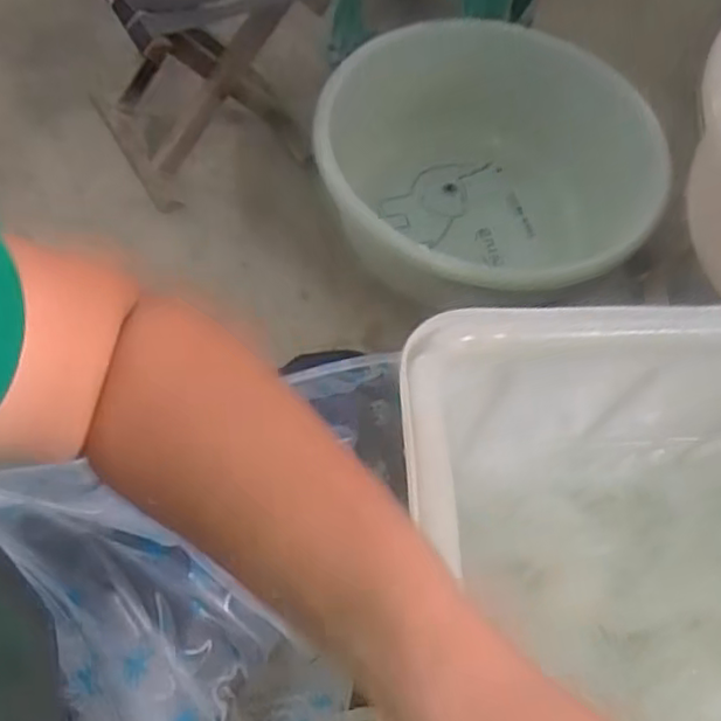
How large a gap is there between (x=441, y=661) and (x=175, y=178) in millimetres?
1139

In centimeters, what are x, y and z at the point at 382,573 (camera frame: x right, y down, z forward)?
(0.7, 6.8, 23.5)

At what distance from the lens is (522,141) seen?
1.23m

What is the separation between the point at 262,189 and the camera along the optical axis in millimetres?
1146

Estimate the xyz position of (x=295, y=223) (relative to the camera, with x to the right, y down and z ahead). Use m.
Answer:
(-0.101, -0.202, 1.127)

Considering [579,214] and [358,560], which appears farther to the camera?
[579,214]

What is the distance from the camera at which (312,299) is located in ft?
3.63

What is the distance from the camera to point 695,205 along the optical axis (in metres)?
0.80

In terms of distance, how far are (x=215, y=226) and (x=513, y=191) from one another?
0.47 metres

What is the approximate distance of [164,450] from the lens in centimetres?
27.5

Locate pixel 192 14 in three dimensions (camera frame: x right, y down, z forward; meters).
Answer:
(-0.225, -0.453, 1.002)

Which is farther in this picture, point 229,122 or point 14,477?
point 229,122

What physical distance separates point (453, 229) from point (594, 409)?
2.107ft

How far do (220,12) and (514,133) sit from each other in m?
0.49

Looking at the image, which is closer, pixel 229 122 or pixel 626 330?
pixel 626 330

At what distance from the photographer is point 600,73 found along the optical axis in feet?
3.99

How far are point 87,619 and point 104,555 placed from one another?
41 mm

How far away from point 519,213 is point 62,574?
37.70 inches

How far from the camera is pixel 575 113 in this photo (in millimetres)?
1217

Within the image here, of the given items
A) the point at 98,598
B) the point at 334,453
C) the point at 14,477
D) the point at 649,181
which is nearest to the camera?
the point at 334,453

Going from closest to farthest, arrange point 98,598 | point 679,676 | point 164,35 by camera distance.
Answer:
1. point 98,598
2. point 679,676
3. point 164,35

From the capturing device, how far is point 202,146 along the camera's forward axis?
126.7 centimetres

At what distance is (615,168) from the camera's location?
120.8 cm
